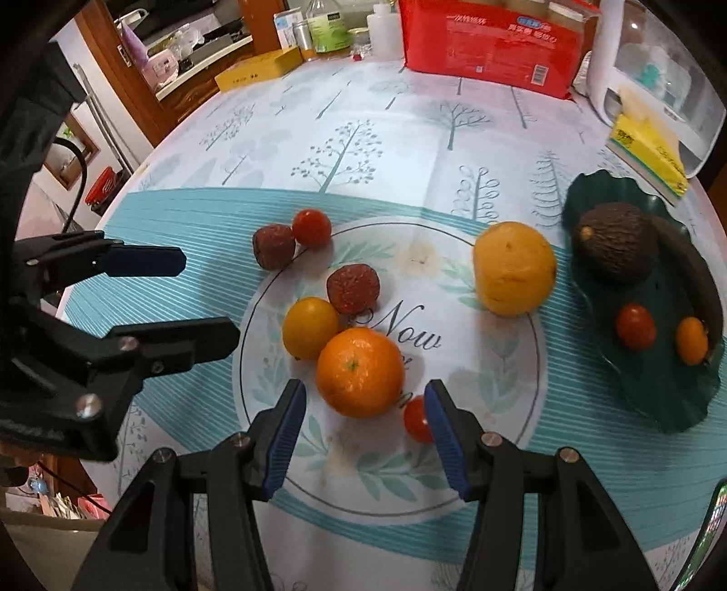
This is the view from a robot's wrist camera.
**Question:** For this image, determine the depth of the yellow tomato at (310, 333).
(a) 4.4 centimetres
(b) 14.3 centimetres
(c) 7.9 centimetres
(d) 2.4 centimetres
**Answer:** (b)

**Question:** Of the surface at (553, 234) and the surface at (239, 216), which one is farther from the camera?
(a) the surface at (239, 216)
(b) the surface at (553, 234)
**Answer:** (a)

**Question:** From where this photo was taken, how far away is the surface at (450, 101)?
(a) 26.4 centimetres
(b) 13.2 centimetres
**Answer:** (a)

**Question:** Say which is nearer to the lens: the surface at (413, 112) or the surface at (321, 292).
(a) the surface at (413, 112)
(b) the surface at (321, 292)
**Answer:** (b)

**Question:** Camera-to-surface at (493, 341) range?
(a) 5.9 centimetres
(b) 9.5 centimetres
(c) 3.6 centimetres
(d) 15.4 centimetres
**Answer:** (d)

